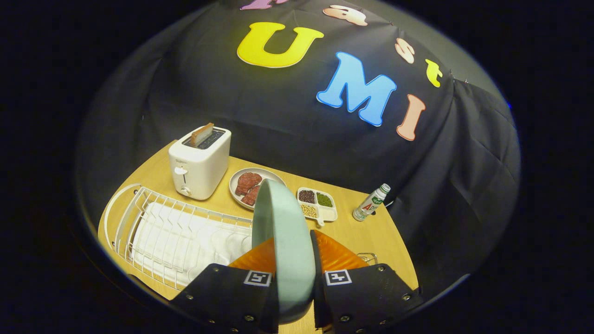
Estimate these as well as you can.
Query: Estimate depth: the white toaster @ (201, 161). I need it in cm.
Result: Approximately 30.5 cm.
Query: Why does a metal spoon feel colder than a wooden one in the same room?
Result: Metal conducts heat away from your hand faster than wood does.
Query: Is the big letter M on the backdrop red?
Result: No, the big letter M is blue.
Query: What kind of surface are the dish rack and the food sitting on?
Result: They are on a light wood-coloured table.
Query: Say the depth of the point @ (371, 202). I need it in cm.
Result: Around 51.2 cm.
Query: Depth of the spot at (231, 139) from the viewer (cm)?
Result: Close to 59.8 cm.
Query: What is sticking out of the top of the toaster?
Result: A slice of bread
